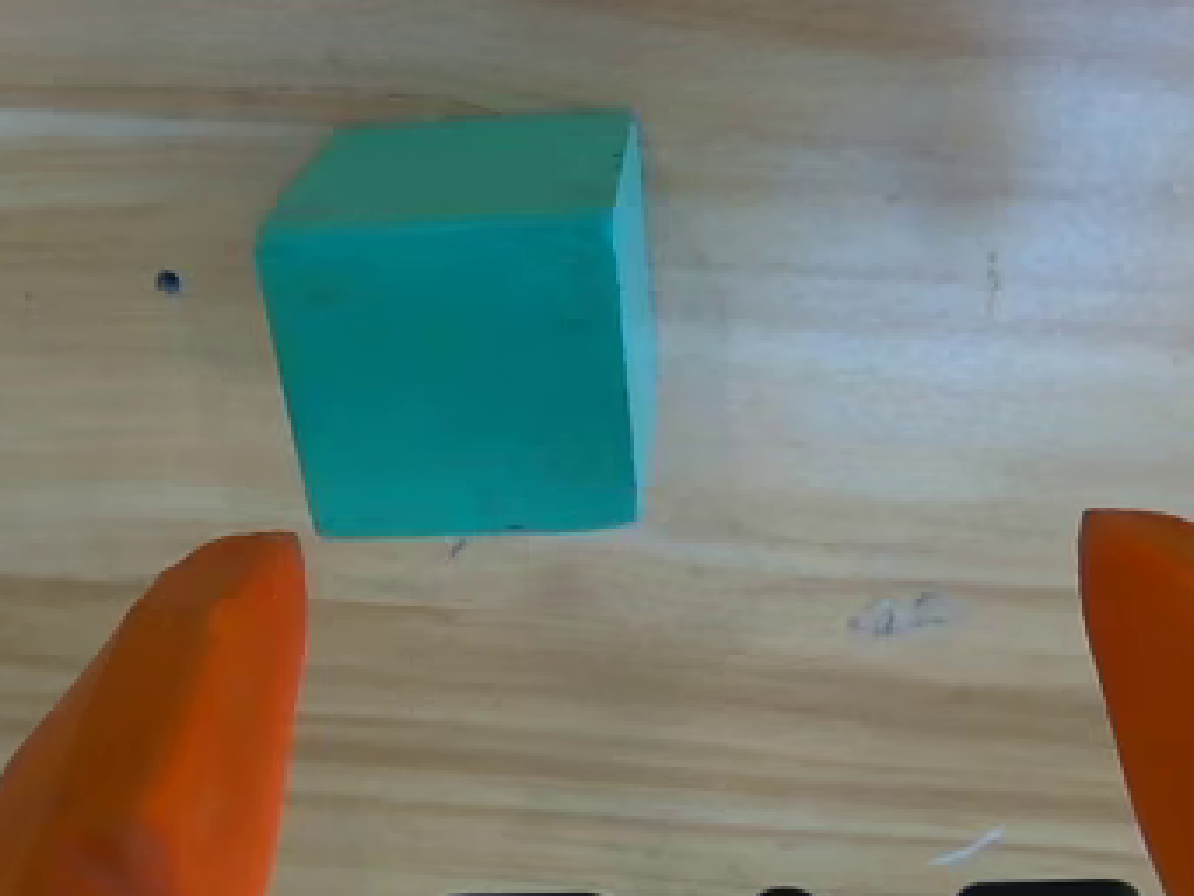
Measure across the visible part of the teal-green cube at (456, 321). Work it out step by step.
Physical size ≈ 5.4 cm
Endpoints: (445, 120), (468, 532)
Apparent size = √((468 - 445)² + (532 - 120)²) = 413 px
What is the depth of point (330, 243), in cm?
14.9
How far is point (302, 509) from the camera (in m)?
0.22
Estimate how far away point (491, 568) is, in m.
0.22
